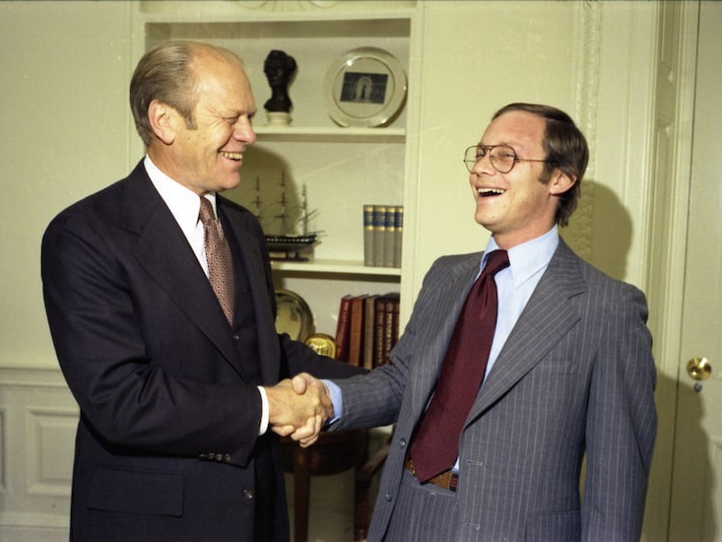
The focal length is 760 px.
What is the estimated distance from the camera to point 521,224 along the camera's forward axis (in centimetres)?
173

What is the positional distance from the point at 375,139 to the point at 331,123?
0.25 metres

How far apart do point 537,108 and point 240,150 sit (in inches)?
29.4

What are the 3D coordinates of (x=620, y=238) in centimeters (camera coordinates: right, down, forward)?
(88, -11, 259)

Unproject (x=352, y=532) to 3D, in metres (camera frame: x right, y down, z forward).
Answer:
(-0.04, 1.12, 3.24)

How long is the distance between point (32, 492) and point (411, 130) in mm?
2103

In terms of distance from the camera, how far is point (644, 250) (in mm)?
2575

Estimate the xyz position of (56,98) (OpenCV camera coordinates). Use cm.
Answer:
(-120, -68, 295)

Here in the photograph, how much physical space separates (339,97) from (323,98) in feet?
0.43

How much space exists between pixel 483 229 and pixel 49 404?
1.87 metres

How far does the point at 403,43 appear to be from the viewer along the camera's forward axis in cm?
315

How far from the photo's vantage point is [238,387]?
68.0 inches

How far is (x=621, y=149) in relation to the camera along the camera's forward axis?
256 cm

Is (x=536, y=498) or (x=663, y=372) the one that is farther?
(x=663, y=372)

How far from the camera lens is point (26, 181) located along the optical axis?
2.98 metres

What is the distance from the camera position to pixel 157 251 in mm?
1715

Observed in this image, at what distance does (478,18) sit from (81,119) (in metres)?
1.56

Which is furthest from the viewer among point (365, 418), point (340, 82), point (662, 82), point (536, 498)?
point (340, 82)

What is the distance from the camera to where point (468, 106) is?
8.97ft

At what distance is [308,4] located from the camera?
3078mm

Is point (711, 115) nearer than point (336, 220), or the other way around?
point (711, 115)

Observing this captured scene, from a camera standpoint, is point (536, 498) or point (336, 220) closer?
point (536, 498)

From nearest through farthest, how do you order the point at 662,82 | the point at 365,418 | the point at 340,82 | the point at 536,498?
the point at 536,498 < the point at 365,418 < the point at 662,82 < the point at 340,82
